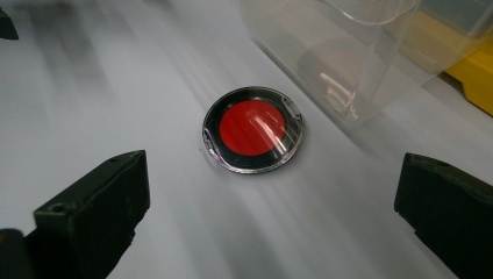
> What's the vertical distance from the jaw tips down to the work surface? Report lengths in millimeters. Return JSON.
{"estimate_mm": 39}
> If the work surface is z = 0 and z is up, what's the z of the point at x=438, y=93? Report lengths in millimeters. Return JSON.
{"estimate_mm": 0}
